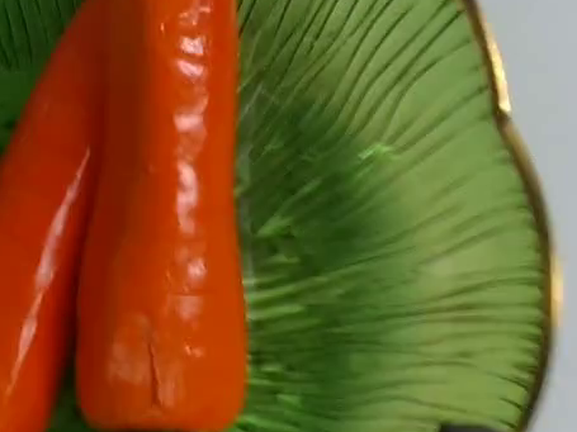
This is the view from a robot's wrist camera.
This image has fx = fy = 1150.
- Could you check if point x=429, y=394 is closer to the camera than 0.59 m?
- Yes
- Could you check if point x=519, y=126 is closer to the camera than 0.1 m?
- No
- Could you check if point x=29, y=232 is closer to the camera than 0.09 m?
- No
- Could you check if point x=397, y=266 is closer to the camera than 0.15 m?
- No
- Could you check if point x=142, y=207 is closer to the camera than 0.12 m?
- No
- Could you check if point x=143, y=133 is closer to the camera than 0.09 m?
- No
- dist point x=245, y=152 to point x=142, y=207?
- 0.044 m
